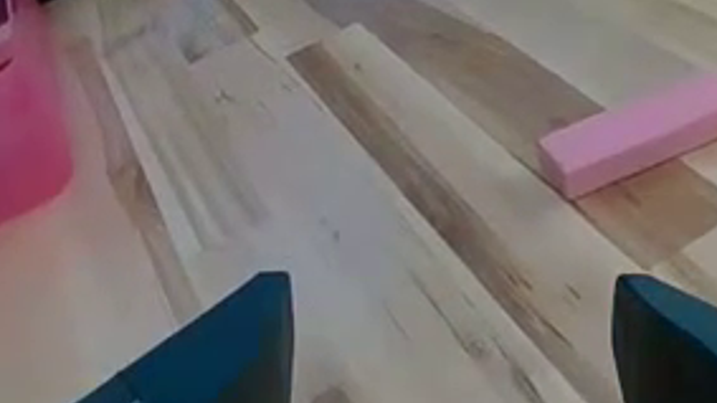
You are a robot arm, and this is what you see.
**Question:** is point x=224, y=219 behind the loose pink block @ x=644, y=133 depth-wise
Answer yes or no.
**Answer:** yes

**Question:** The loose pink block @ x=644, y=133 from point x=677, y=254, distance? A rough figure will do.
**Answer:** approximately 5 cm

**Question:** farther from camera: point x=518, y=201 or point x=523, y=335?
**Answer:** point x=518, y=201

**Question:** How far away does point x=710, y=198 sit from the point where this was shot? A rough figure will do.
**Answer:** approximately 28 cm

